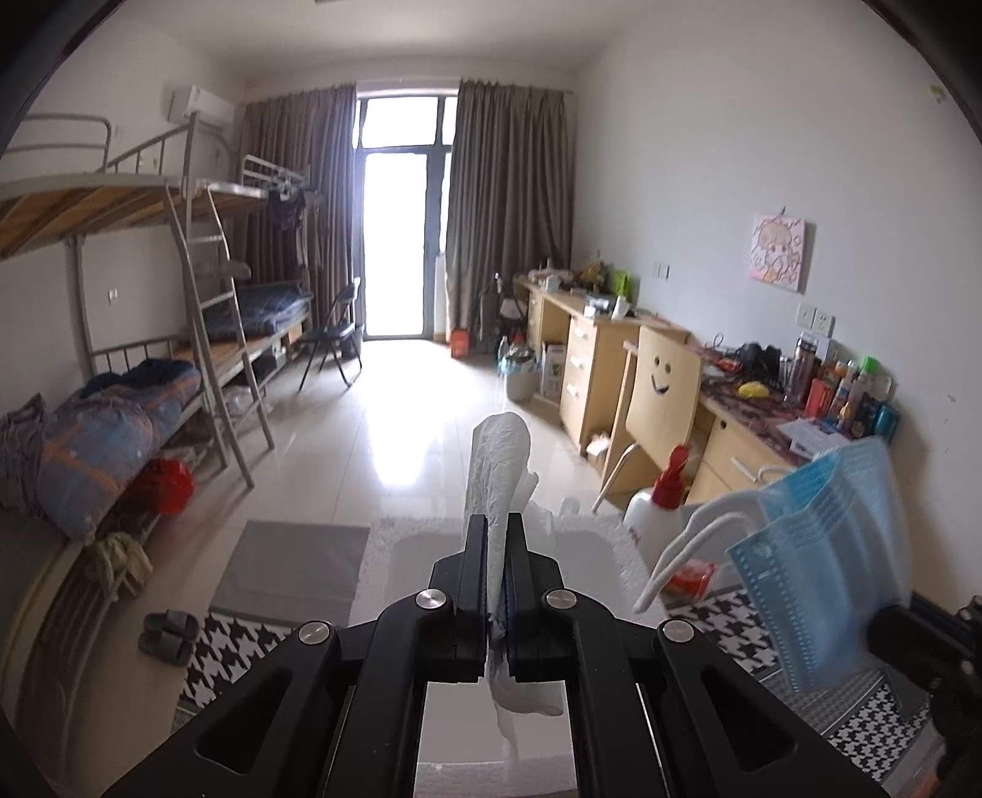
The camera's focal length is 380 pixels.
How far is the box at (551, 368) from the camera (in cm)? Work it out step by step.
Physical span ≈ 37.1 cm
Endpoints: (548, 398), (554, 343)
Apparent span = sqrt((554 - 548)^2 + (398 - 343)^2) = 55 px
Distance = focal length * physical span / apparent span = 380 * 37.1 / 55 = 256.3 cm
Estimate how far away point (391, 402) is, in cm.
245.9
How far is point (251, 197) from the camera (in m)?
1.687
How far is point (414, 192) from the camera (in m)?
3.035
